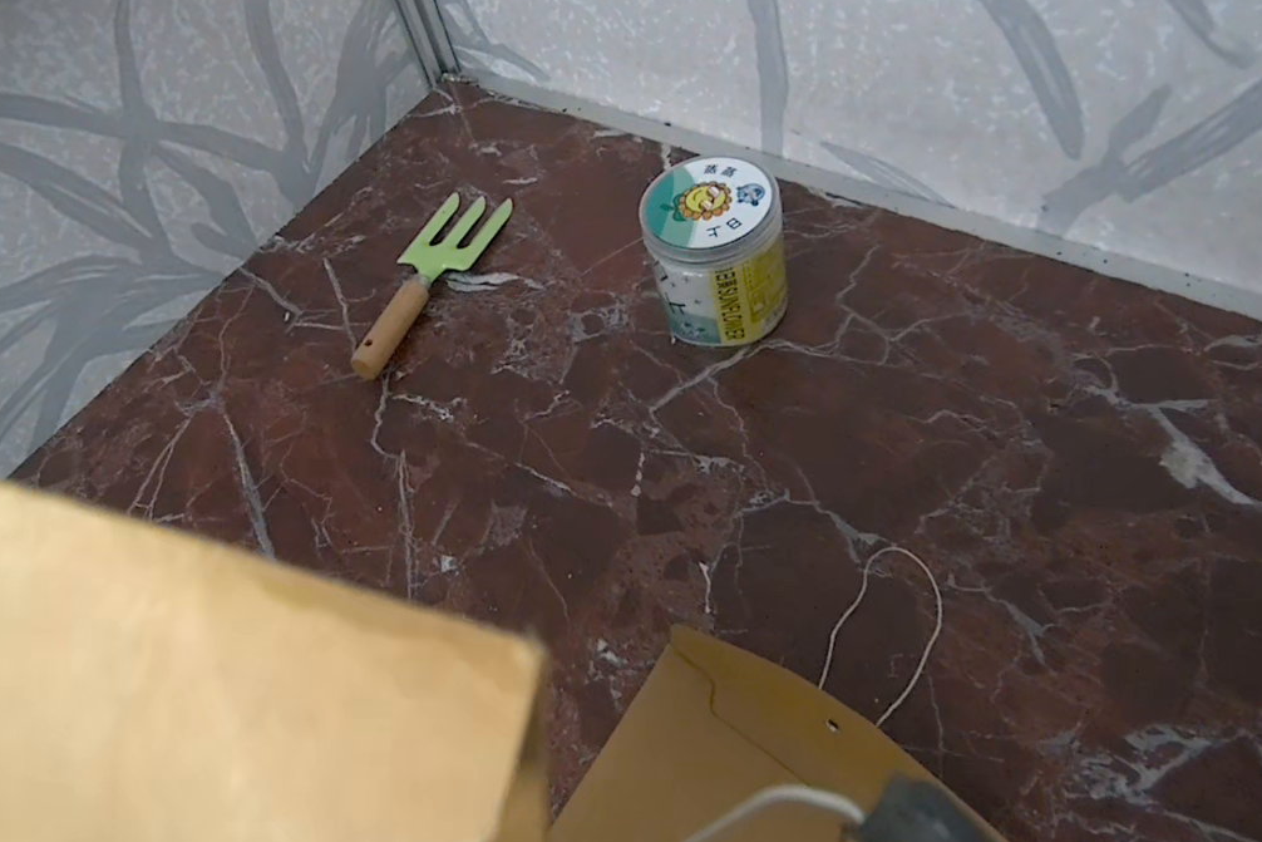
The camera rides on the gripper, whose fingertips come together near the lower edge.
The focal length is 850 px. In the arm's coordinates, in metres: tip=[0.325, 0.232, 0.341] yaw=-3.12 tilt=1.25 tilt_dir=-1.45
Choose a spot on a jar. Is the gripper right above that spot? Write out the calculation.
Jar: at (708, 210)
Going straight down, the gripper lands at: (531, 815)
Offset right in the image ≈ 0.038 m
Offset up in the image ≈ 0.374 m
Image right, in the arm's axes = (cos(yaw), sin(yaw)) = (cos(-3.12), sin(-3.12)) = (-1.000, -0.022)
Image up, in the arm's axes = (-sin(yaw), cos(yaw)) = (0.022, -1.000)
Move = offset right × image right + offset up × image up = 0.038 × (-1.000, -0.022) + 0.374 × (0.022, -1.000) = (-0.030, -0.375) m
New position = tip + move = (0.325, 0.232) + (-0.030, -0.375) = (0.295, -0.143) m
Distance to move = √((-0.030)² + (-0.375)²) = 0.376 m
Lined up (within 0.02 m)? 0.376 ≥ 0.02, so no
